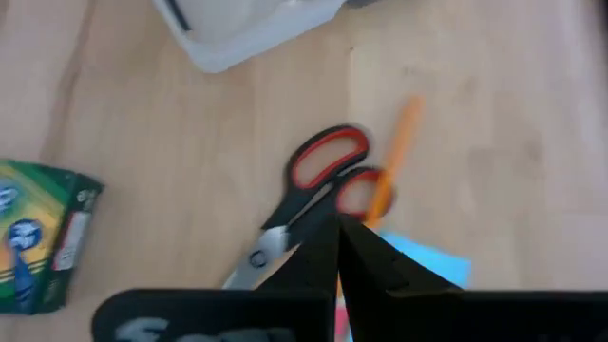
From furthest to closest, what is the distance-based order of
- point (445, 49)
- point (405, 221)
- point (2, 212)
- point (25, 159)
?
1. point (445, 49)
2. point (405, 221)
3. point (25, 159)
4. point (2, 212)

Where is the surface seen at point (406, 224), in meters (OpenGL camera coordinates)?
(0.076, -0.039, -0.230)

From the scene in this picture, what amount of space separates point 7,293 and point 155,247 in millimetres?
65

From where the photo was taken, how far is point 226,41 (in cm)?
19.7

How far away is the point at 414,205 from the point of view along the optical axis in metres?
0.23

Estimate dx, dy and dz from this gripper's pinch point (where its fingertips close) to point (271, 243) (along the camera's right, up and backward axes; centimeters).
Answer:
(-3.2, -2.7, -8.8)

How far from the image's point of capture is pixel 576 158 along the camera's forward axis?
0.951ft

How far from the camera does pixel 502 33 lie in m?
0.30

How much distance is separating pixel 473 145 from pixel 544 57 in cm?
14.8

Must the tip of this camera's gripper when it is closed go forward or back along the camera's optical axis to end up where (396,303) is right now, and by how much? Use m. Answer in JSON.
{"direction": "back", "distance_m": 0.056}

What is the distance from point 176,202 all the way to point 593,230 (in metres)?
0.35

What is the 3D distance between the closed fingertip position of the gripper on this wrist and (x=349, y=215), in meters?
0.11

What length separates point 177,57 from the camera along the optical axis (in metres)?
0.22

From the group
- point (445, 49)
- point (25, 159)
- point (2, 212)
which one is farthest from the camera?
point (445, 49)

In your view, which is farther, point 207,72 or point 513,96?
point 513,96

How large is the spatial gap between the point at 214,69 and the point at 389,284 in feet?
0.65

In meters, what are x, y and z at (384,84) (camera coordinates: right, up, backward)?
(0.066, 0.074, -0.255)

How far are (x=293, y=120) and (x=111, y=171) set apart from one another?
0.404 feet

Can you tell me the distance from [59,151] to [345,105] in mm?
193

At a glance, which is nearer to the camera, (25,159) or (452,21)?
(25,159)

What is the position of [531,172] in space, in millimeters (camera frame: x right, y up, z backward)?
(203, 0, -273)

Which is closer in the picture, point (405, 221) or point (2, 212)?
point (2, 212)

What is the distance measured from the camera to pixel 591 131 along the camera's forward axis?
30.4 cm

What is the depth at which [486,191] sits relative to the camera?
25.5 cm

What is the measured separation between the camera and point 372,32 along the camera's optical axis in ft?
0.87

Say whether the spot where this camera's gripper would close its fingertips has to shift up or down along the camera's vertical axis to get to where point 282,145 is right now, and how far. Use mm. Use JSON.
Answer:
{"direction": "up", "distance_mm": 38}

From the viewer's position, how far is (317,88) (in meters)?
0.24
